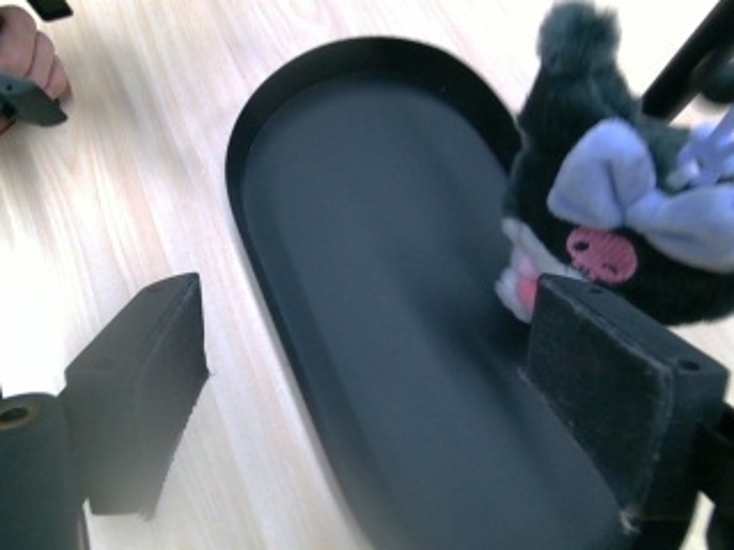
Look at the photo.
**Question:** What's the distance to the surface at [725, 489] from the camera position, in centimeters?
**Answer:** About 6.6cm.

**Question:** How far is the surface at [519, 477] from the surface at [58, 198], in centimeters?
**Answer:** About 29.7cm.

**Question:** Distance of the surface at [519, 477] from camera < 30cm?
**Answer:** Yes.

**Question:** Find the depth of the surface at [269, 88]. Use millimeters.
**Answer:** About 278mm.

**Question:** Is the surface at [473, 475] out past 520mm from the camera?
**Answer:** No.

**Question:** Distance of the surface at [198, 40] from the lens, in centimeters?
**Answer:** About 31.9cm.

